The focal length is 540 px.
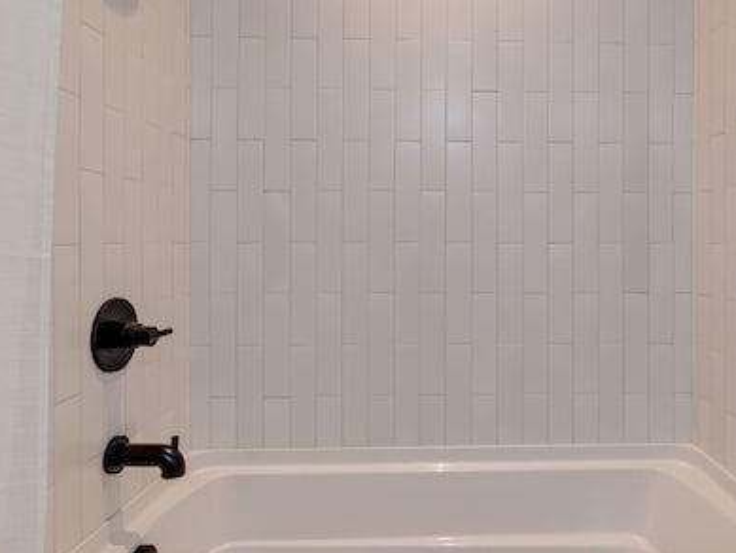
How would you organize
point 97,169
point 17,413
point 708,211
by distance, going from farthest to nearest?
point 708,211
point 97,169
point 17,413

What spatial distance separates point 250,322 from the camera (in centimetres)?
146

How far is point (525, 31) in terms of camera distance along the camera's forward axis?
4.38 ft

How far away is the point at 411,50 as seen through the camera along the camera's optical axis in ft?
4.47

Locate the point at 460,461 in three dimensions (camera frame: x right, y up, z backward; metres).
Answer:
(0.25, -0.48, -1.43)

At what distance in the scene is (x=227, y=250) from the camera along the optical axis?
1.45m

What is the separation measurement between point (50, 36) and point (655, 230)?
1344 millimetres

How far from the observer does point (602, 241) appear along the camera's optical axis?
4.48 feet

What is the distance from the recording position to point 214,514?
1430mm

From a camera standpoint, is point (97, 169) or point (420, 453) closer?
point (97, 169)

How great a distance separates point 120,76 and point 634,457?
59.5 inches

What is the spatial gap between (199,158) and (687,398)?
143 centimetres

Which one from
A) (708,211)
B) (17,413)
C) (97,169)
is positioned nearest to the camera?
(17,413)

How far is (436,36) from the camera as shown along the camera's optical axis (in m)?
1.35

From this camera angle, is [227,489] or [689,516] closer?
[689,516]

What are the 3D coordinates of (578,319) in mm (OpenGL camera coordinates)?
(563, -112, -1386)

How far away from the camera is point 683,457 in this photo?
1369 millimetres

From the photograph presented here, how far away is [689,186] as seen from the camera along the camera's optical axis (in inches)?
52.4

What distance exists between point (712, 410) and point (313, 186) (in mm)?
1152

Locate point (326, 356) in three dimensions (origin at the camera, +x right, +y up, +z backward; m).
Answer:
(-0.10, -0.20, -1.45)

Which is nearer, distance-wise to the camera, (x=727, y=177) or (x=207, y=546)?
(x=727, y=177)

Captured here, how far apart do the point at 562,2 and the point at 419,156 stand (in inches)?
22.1

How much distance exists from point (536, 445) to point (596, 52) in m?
1.06
